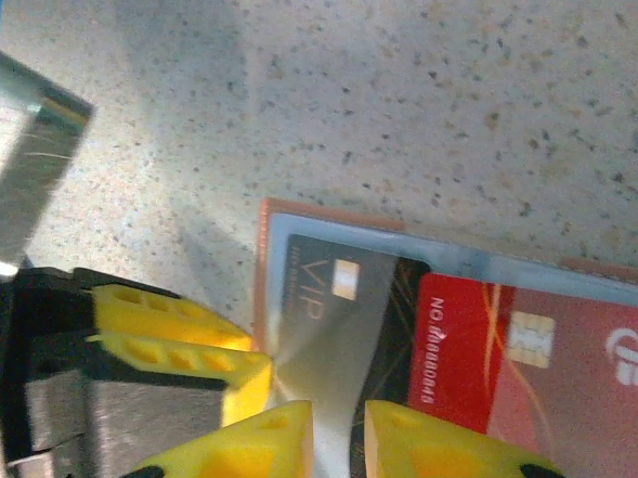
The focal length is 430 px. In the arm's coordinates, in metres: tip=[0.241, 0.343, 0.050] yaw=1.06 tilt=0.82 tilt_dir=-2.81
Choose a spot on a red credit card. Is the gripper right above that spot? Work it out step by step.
Red credit card: pixel (564, 378)
Where the gripper would land: (403, 395)
Offset right in the image ≈ 0.039 m
Offset up in the image ≈ 0.009 m
Image right, in the arm's axes = (cos(yaw), sin(yaw)) = (cos(1.06), sin(1.06)) = (0.489, 0.872)
Image up, in the arm's axes = (-sin(yaw), cos(yaw)) = (-0.872, 0.489)
Move = offset right * image right + offset up * image up = 0.039 * (0.489, 0.872) + 0.009 * (-0.872, 0.489) = (0.011, 0.038) m
Goal = tip + move = (0.241, 0.343) + (0.011, 0.038) = (0.252, 0.381) m
Length of the move = sqrt(0.011^2 + 0.038^2) = 0.040 m
Lined up (within 0.02 m)? 0.040 >= 0.02, so no
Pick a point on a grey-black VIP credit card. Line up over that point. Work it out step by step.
Grey-black VIP credit card: pixel (348, 295)
Where the gripper would land: (403, 395)
Offset right in the image ≈ -0.019 m
Offset up in the image ≈ 0.027 m
Image right, in the arm's axes = (cos(yaw), sin(yaw)) = (cos(1.06), sin(1.06)) = (0.489, 0.872)
Image up, in the arm's axes = (-sin(yaw), cos(yaw)) = (-0.872, 0.489)
Move = offset right * image right + offset up * image up = -0.019 * (0.489, 0.872) + 0.027 * (-0.872, 0.489) = (-0.033, -0.003) m
Goal = tip + move = (0.241, 0.343) + (-0.033, -0.003) = (0.208, 0.340) m
Length of the move = sqrt((-0.033)^2 + (-0.003)^2) = 0.033 m
Lined up before the move (within 0.02 m)? 0.033 >= 0.02, so no
